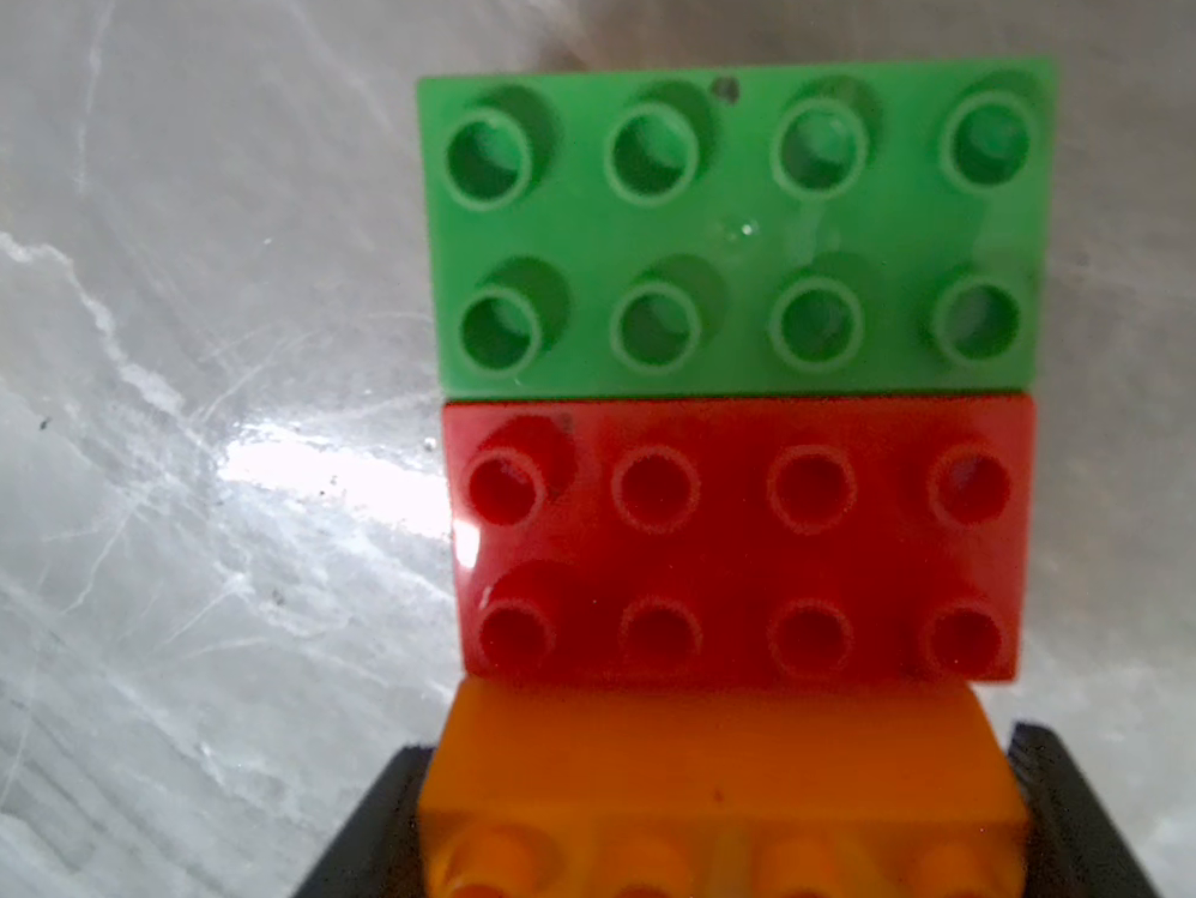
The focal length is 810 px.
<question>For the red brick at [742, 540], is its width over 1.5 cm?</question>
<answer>yes</answer>
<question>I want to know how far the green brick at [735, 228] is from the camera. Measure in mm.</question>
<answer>About 82 mm from the camera.</answer>
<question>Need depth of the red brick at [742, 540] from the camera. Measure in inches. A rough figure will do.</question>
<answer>Approximately 3 in.</answer>
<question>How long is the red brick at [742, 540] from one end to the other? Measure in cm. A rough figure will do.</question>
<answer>Around 6 cm long.</answer>
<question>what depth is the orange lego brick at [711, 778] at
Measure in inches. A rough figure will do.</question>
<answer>Roughly 3 in from the viewpoint.</answer>
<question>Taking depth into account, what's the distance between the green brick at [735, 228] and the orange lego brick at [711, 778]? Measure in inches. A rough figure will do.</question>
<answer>Roughly 2 in in a straight line.</answer>
